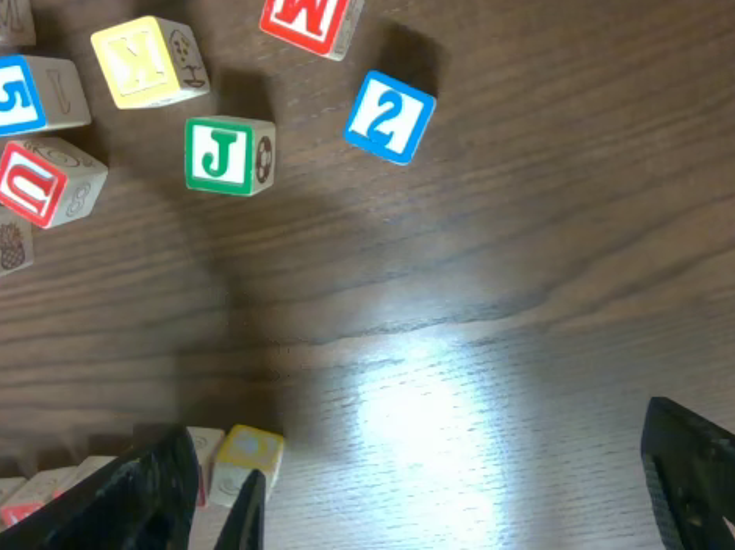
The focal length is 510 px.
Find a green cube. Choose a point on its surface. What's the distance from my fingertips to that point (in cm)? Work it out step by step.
Where the fingertips would meet: at (402, 452), depth ≈ 9.5 cm
Green cube: at (229, 142), depth ≈ 21.3 cm
Forward = object depth − fingertip depth = 21.3 − 9.5 = 11.8 cm
Right of the fingertips ≈ -7.3 cm
Down from the fingertips ≈ -8.7 cm
Distance = √(forward² + right² + down²) = √(11.8² + (-7.3)² + (-8.7)²) = 16.4 cm
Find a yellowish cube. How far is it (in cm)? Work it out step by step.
Location: (146, 49)
Edges: (106, 77), (198, 48)
Apparent span = √((198 − 106)² + (77 − 48)²) = 96 px
True span ≈ 4.1 cm
Distance = focal length × true span / apparent span = 510 × 4.1 / 96 = 21.8 cm
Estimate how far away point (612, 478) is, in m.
0.284
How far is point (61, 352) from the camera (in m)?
0.289
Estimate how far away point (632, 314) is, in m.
0.252
